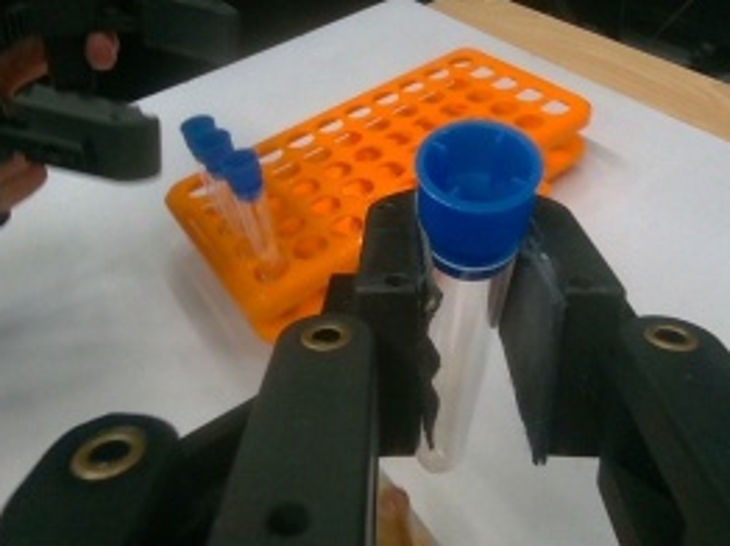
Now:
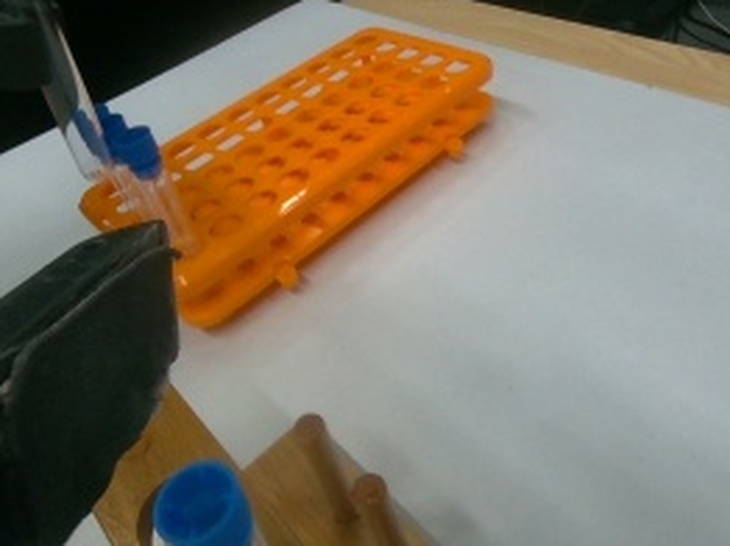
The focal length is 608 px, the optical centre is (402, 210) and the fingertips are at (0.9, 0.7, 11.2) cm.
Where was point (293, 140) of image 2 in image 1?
[382, 162]
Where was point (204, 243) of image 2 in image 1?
[288, 262]
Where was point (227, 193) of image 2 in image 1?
[312, 211]
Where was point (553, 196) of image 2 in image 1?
[638, 259]
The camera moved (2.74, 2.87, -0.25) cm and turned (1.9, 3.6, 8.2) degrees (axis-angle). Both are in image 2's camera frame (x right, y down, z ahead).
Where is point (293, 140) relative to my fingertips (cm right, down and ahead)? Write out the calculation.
In image 1: (382, 162)
Lens distortion: small
Without the rotation = (382, 162) rotated by (-1.9, -3.6, -8.2) degrees = (339, 188)
Disparity in y = 188 - 140 = 48 px
Pixels from centre = 188 - 210 = -22 px
Depth = (focal length * move down - pixels from centre * move ahead) / disparity = (608 * 2.87 - (-22) * (-0.25)) / 48 = (1744.96 - 5.5) / 48 = 1739.46 / 48 = 36.2 cm
Right of the camera = (x - centre x) * depth / focal length = (293 - 402) * 36.2 / 608 = -6.5 cm
Down from the camera = (y - centre y) * depth / focal length = (140 - 210) * 36.2 / 608 = -4.2 cm
Offset = (right, down, depth) - fingertips = (-6.5, -4.2, 36.2) - (0.9, 0.7, 11.2) = (-7.4, -4.9, 25.0) cm
Between the fingers? no
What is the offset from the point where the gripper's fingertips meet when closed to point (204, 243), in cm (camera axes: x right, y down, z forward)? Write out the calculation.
In image 1: (288, 262)
Lens distortion: small
Without the rotation = (288, 262) rotated by (-1.9, -3.6, -8.2) degrees = (258, 302)
Disparity in y = 302 - 243 = 59 px
Pixels from centre = 302 - 210 = 92 px
Depth = (focal length * move down - pixels from centre * move ahead) / disparity = (608 * 2.87 - 92 * (-0.25)) / 59 = (1744.96 - (-23)) / 59 = 1767.96 / 59 = 30.0 cm
Right of the camera = (x - centre x) * depth / focal length = (204 - 402) * 30.0 / 608 = -9.8 cm
Down from the camera = (y - centre y) * depth / focal length = (243 - 210) * 30.0 / 608 = 1.6 cm
Offset = (right, down, depth) - fingertips = (-9.8, 1.6, 30.0) - (0.9, 0.7, 11.2) = (-10.7, 0.9, 18.8) cm
Between the fingers? no
